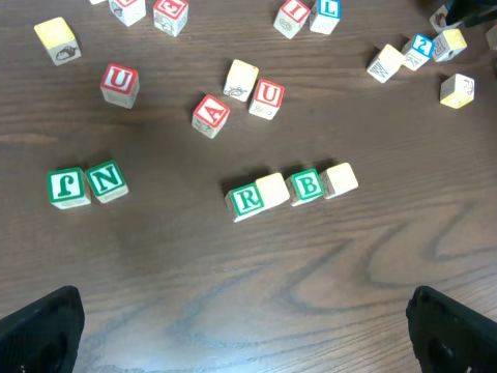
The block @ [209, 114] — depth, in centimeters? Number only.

35.5

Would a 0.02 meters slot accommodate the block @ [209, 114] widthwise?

no

